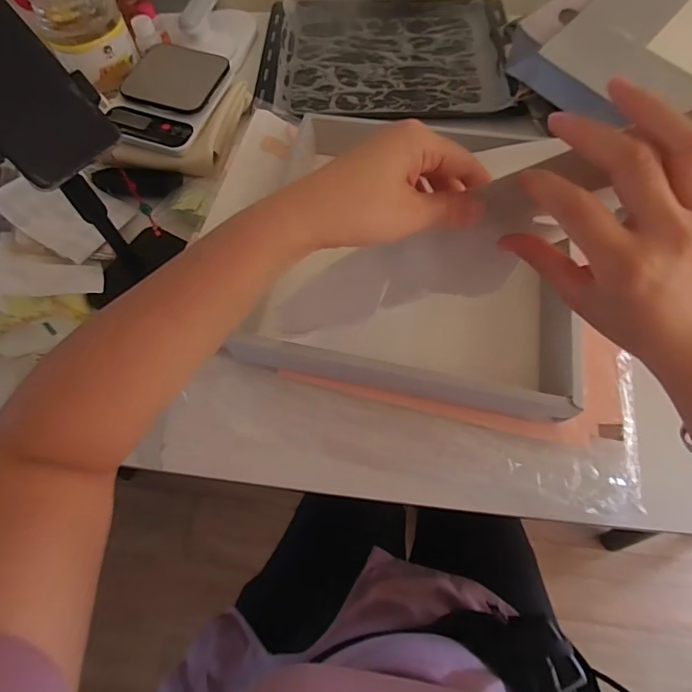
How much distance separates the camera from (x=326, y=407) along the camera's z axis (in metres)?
0.486

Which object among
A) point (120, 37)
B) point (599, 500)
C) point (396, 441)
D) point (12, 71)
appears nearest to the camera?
point (12, 71)

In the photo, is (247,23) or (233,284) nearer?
(233,284)

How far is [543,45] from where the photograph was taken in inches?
20.22

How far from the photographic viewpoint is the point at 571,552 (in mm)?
1099

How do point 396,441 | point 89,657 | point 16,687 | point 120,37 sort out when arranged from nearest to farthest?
point 16,687 → point 396,441 → point 120,37 → point 89,657

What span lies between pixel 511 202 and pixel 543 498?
28.2 cm

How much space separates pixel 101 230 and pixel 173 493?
803 mm

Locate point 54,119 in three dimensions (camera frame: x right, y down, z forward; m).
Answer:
(-0.212, -0.165, 0.305)

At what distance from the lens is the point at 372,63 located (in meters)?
0.676

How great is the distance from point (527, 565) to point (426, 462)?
0.262 m

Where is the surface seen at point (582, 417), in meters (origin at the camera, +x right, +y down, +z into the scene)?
(0.222, 0.064, 0.444)

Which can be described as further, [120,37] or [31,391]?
[120,37]

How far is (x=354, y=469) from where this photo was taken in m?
0.491

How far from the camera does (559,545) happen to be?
1111 millimetres

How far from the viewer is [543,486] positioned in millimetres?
429

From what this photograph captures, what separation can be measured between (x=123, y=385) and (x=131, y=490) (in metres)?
0.906

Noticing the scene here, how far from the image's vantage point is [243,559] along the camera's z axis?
1098mm

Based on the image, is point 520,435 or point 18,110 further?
point 520,435

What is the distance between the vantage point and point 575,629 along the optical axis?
1044 mm

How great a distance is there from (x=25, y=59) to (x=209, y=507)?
39.42 inches

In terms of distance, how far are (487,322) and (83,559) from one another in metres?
0.390

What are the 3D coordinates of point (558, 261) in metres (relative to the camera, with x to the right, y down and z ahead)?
(0.131, -0.054, 0.280)
